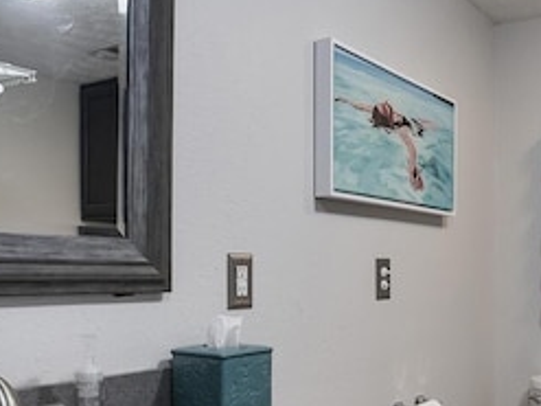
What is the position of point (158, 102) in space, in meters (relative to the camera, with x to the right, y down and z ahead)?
(-0.21, -0.19, 1.42)

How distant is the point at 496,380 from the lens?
8.99 feet

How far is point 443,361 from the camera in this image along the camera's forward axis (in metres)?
2.38

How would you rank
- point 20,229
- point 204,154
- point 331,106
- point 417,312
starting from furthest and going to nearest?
1. point 417,312
2. point 331,106
3. point 204,154
4. point 20,229

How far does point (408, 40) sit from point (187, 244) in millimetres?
1198

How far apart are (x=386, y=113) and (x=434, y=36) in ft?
1.84

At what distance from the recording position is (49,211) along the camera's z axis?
1.28 meters

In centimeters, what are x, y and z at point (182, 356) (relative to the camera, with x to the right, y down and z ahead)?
(-17, 31, 139)

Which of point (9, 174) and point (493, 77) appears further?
point (493, 77)

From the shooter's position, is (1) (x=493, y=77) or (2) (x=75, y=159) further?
(1) (x=493, y=77)

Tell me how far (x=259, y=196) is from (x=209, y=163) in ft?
0.56

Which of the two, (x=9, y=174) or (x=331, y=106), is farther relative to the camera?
(x=331, y=106)

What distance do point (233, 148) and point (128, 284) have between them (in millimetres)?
424

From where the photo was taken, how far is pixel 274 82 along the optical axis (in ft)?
5.66

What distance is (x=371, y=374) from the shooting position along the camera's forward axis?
200cm

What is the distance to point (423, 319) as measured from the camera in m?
2.28

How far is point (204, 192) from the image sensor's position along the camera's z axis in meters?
1.53

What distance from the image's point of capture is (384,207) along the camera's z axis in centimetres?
209

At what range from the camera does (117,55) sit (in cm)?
138

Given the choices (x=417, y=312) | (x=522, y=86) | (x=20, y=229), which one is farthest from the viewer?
(x=522, y=86)

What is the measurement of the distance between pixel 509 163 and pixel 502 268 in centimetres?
45

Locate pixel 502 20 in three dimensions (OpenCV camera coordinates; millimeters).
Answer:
(998, -775, 2858)

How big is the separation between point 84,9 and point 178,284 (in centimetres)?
55
